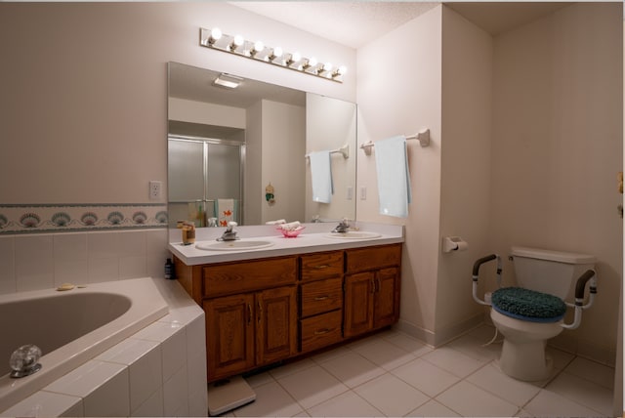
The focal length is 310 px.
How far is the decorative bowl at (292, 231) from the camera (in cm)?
224.0
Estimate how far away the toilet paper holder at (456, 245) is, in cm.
213.1
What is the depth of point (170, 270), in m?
1.849
